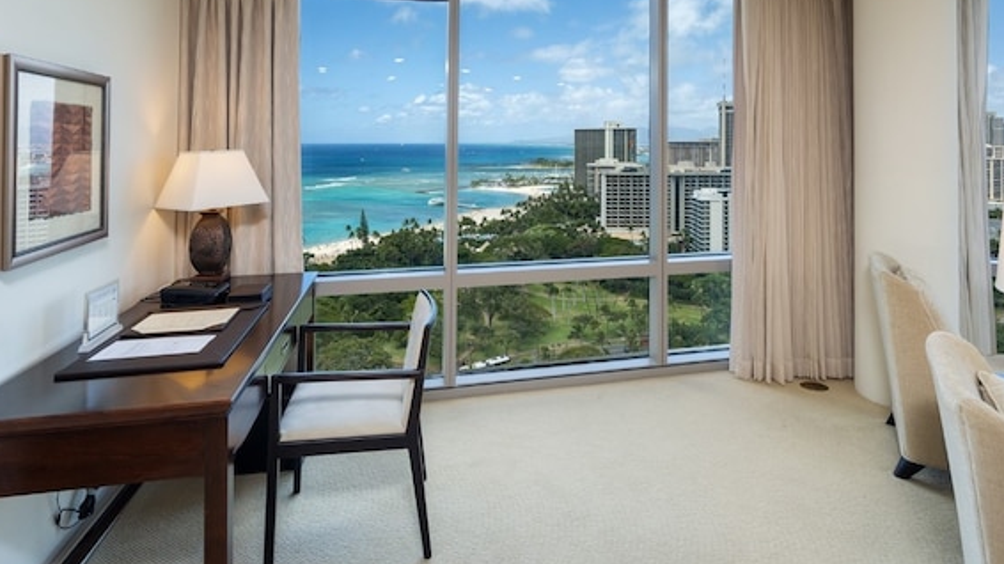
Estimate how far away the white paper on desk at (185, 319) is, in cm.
199.3
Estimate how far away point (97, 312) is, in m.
1.79
